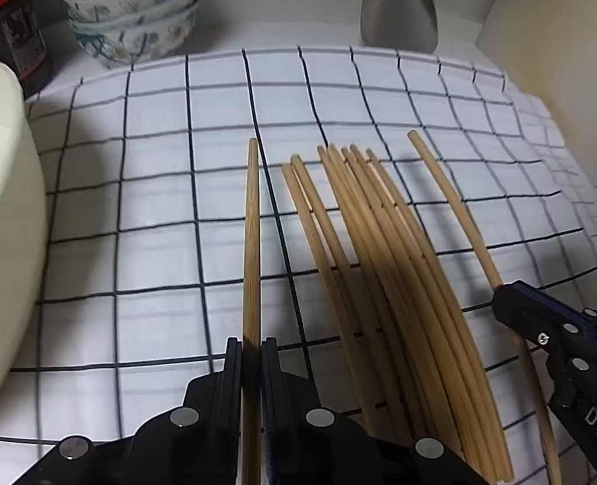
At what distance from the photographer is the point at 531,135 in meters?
0.319

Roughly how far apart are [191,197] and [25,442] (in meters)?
0.172

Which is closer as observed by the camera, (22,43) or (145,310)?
(145,310)

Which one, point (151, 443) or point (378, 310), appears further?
point (378, 310)

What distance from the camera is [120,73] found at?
242 millimetres

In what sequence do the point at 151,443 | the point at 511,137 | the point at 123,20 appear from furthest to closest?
the point at 511,137 → the point at 123,20 → the point at 151,443

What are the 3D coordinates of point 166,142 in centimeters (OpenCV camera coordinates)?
(-8.9, -7.0, 22.7)

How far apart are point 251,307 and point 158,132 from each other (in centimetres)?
16.1

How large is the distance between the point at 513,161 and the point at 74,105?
382mm

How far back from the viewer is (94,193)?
198mm

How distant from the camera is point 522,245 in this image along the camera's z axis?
0.772 ft

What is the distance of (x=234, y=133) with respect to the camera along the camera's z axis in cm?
24.0

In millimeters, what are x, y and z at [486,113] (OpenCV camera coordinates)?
(195, -131, 310)

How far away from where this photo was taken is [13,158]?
0.110m

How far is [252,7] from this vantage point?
332mm

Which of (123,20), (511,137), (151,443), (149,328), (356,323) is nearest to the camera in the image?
(151,443)

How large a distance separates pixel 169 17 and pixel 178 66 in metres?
0.043

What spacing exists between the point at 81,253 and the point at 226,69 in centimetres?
17.8

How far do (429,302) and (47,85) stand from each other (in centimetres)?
37.2

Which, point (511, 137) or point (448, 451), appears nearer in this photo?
point (448, 451)

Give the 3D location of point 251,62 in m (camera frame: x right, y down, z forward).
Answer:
(-0.034, -0.146, 0.260)

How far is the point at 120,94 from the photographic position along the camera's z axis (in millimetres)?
231

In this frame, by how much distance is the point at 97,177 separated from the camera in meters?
0.204
